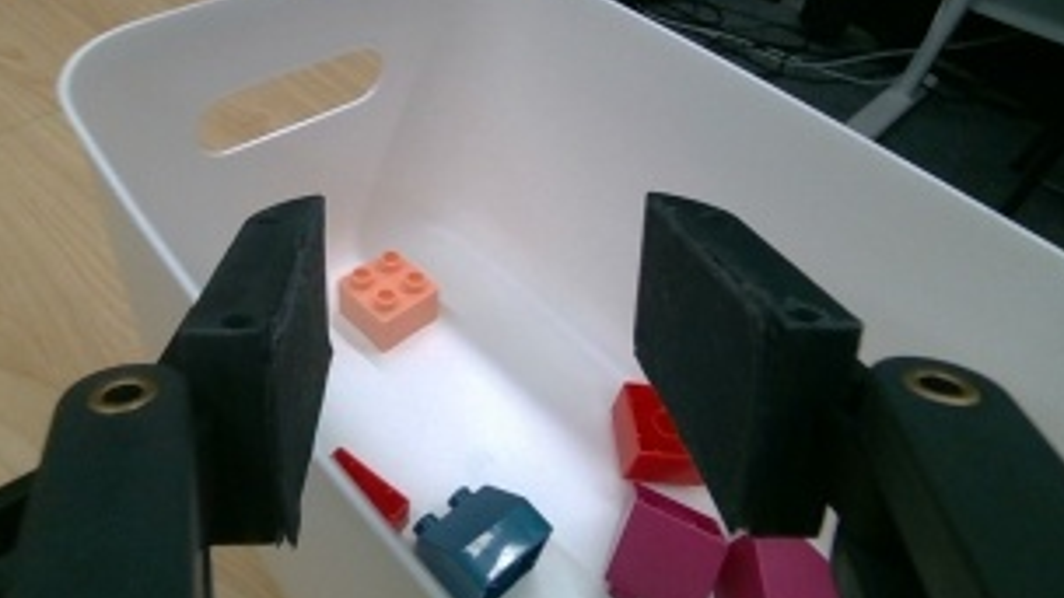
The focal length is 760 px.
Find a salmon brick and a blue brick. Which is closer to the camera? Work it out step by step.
Salmon brick: at (386, 299), depth ≈ 31.8 cm
Blue brick: at (484, 543), depth ≈ 24.2 cm
Compare the depths: 24.2 < 31.8
Closer to the camera: blue brick
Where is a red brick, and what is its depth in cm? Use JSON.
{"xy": [652, 438], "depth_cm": 27.8}
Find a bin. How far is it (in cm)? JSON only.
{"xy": [208, 26], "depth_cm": 24.6}
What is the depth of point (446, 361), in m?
0.322
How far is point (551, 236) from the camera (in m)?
0.333
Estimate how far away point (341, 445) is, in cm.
29.1
